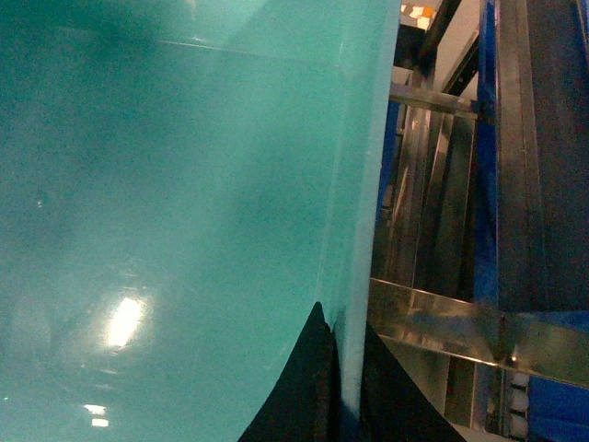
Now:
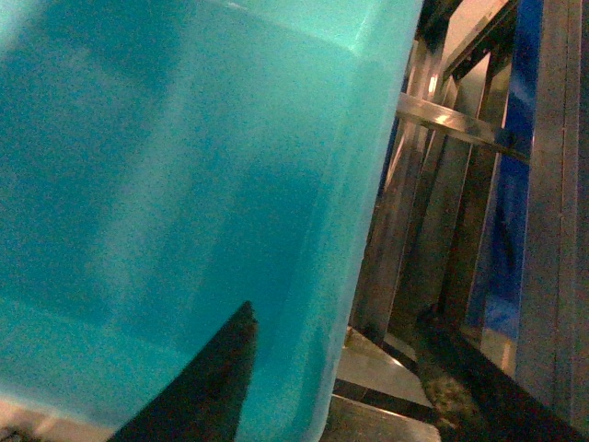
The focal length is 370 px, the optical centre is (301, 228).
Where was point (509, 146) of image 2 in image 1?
[481, 114]
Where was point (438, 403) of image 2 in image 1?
on the gripper
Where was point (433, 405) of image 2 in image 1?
on the gripper
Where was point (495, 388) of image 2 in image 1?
on the gripper
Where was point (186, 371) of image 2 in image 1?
on the gripper
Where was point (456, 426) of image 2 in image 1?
on the gripper
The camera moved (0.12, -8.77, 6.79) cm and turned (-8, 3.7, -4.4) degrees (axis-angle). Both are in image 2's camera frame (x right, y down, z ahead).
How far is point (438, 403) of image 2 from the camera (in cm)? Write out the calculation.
Match in image 1: it moves with the camera, so can't triangulate
Depth ≈ 8.4 cm
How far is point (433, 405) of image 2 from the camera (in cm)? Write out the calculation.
Match in image 1: it moves with the camera, so can't triangulate
Depth ≈ 8.6 cm
